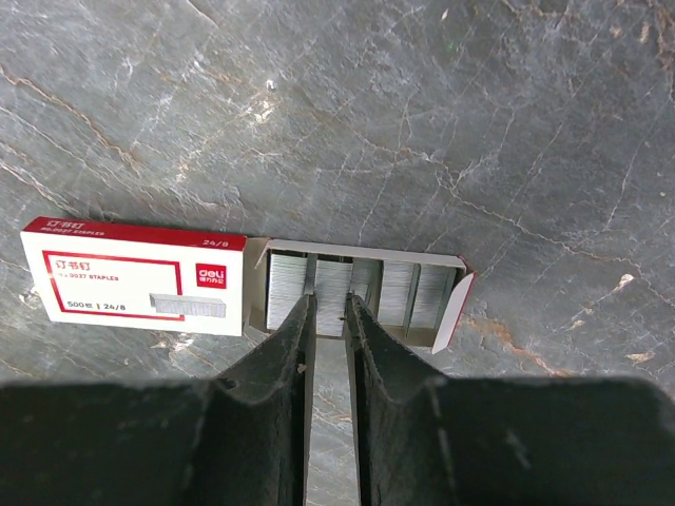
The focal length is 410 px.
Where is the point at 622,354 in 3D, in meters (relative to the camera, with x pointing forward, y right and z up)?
(0.174, 0.123, -0.043)

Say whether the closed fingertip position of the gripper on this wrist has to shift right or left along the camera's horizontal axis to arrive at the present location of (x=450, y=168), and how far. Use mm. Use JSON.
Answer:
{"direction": "right", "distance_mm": 38}

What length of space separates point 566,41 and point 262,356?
110 millimetres

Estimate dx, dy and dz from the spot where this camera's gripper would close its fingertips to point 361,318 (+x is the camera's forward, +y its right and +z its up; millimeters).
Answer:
(-31, 10, -1)

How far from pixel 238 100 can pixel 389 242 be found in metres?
0.067

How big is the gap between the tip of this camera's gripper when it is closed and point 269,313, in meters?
0.025

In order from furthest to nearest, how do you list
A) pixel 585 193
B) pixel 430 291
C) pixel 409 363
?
pixel 430 291
pixel 585 193
pixel 409 363

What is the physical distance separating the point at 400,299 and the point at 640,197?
0.085 meters

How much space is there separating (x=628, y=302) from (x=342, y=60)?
0.456 ft

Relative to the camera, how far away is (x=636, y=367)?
17.9 centimetres

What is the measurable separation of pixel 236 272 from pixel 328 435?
124 millimetres

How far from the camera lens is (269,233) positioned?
144 mm

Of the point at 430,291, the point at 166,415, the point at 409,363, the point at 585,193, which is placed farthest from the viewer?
the point at 430,291

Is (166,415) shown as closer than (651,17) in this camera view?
Yes

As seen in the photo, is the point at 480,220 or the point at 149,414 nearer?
the point at 149,414

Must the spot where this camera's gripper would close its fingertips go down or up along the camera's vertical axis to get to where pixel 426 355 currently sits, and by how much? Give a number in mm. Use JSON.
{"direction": "down", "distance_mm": 26}

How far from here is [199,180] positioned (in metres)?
0.132

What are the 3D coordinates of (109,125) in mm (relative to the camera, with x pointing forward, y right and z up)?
(122, -68, 38)

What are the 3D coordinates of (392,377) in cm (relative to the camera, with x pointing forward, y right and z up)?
(7.8, 1.1, -2.3)

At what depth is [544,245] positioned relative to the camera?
0.143 metres

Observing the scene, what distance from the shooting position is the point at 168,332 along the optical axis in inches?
6.89

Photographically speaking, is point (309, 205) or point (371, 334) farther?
point (309, 205)

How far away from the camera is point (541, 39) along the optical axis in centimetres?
10.5

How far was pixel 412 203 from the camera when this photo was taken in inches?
5.30

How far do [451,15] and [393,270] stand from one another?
0.081 m

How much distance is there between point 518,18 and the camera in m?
0.103

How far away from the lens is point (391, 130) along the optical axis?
0.396ft
